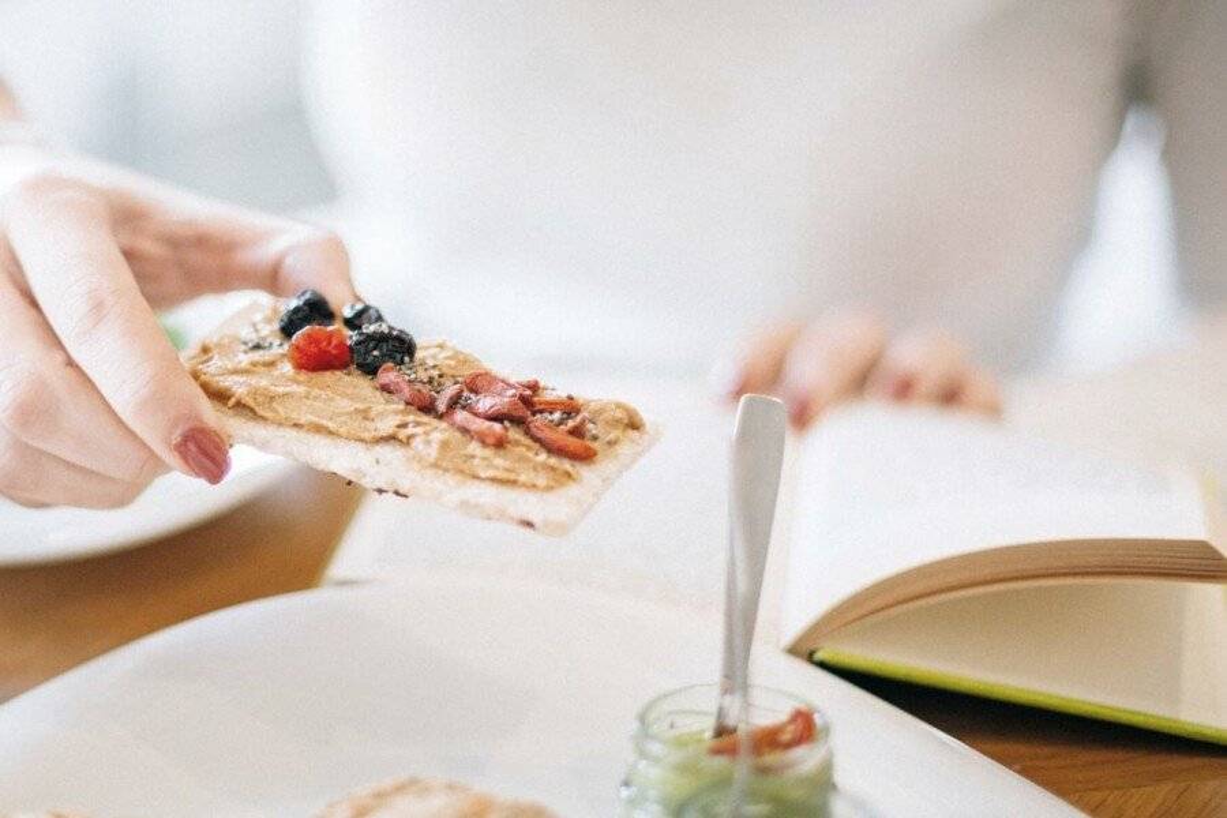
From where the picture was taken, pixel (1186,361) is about 37.5 inches away.
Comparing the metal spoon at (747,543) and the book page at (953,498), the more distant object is the book page.
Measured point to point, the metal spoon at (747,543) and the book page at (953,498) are 7.0 inches apart.
